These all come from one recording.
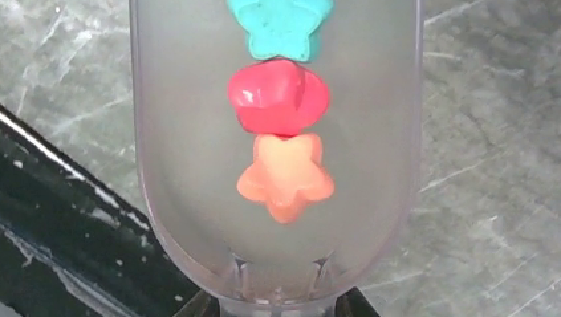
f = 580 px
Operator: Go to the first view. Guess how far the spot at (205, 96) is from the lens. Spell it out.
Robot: one hundred twenty-seven millimetres
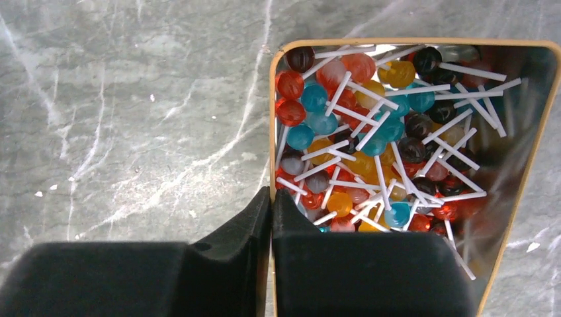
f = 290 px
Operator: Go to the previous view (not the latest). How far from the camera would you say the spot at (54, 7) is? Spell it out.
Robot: two hundred eighty-four millimetres
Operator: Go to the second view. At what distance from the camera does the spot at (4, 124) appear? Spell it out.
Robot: one hundred fifty-nine millimetres
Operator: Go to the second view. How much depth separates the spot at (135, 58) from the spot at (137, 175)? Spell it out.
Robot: twenty-four millimetres
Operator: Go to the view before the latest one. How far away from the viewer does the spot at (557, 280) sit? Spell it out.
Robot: three hundred seven millimetres
